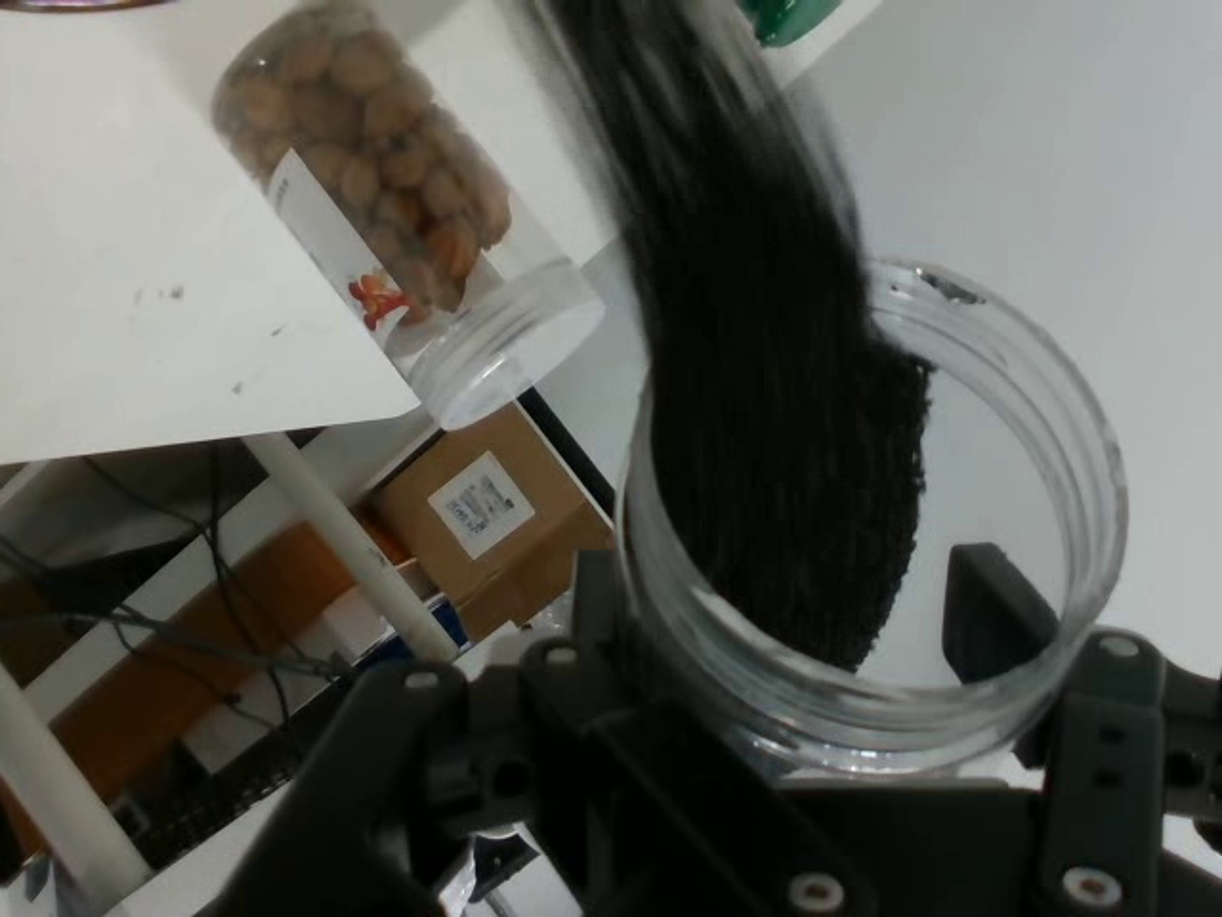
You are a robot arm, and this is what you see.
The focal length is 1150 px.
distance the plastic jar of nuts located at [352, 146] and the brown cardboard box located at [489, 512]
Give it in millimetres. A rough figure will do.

1050 mm.

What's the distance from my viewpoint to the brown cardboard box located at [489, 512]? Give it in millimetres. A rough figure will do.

1373 mm.

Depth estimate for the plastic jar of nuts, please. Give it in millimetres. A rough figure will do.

337 mm.

